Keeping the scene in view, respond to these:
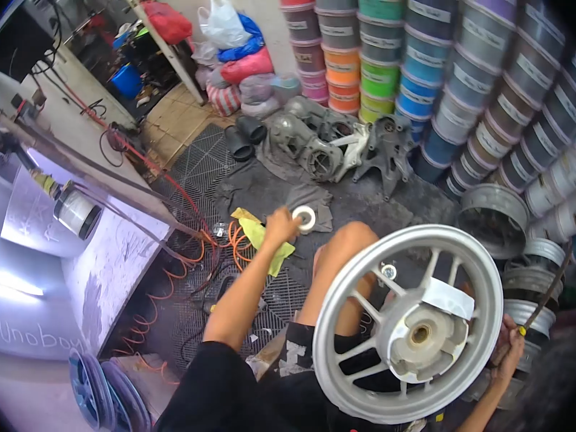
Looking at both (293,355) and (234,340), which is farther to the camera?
(293,355)

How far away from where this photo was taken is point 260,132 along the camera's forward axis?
1.11 m

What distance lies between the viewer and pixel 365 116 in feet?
2.93

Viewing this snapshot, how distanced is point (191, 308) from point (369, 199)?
0.95 m

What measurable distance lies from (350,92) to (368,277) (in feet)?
2.52

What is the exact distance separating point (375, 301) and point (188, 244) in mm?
899

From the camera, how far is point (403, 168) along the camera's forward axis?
2.470 ft

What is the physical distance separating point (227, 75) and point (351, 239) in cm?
107.1

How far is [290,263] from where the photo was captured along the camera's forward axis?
0.90 m

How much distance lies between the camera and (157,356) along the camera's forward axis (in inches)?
31.57

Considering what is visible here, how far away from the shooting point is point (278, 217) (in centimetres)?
51.5

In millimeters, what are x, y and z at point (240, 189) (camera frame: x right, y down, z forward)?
(-230, -128, 1057)

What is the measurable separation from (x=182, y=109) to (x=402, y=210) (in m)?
1.68

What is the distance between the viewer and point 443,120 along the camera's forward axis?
22.81 inches

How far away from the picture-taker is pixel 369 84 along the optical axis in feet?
2.26

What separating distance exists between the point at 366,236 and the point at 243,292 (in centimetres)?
24.7

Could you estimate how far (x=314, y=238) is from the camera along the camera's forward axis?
93.4 centimetres

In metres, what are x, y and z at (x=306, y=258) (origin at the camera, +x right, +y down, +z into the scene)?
(0.077, 0.175, 0.902)

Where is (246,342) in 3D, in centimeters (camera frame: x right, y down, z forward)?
(-16.9, 53.6, 81.2)
